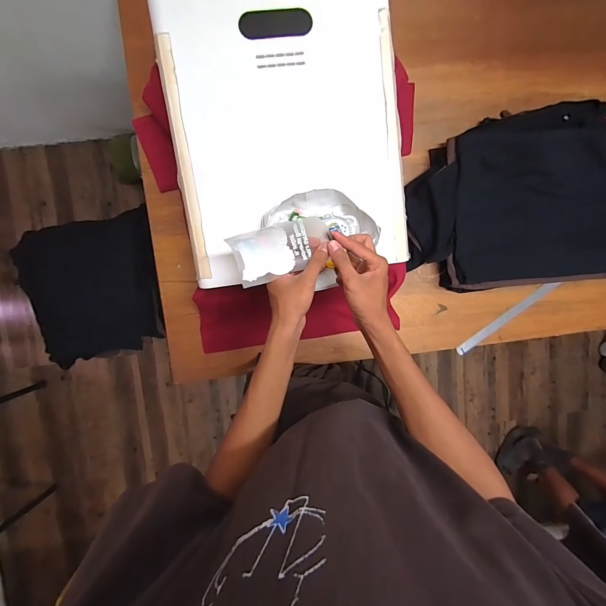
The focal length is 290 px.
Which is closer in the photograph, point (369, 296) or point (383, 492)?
point (383, 492)

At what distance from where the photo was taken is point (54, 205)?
1.414 metres

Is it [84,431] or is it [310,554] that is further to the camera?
[84,431]

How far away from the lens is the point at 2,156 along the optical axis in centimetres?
138.3

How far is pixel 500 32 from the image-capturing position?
26.72 inches

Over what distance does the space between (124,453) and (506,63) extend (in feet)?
6.944

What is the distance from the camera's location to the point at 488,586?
20.7 cm

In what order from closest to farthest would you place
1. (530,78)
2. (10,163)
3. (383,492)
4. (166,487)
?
(383,492), (166,487), (530,78), (10,163)

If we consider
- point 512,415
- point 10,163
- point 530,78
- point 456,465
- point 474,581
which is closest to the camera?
point 474,581

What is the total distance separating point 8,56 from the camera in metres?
1.224

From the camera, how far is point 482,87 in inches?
27.23

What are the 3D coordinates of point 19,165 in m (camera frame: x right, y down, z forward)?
(-1.338, -0.647, 1.382)

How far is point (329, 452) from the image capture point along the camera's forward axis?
31.0 cm

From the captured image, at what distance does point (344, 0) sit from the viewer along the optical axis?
49.8cm

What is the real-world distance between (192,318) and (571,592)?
689mm

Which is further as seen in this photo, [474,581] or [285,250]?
[285,250]

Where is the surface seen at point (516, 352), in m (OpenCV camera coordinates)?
(1.178, 0.273, 1.620)

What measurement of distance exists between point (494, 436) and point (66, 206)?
256.6cm

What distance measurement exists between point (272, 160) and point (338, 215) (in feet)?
0.525

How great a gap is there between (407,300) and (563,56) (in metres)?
0.698

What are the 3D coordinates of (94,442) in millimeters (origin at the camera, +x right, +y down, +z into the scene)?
(-1058, 708, 1486)

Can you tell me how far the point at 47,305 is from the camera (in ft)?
2.937

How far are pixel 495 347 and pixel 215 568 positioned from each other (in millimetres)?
1783
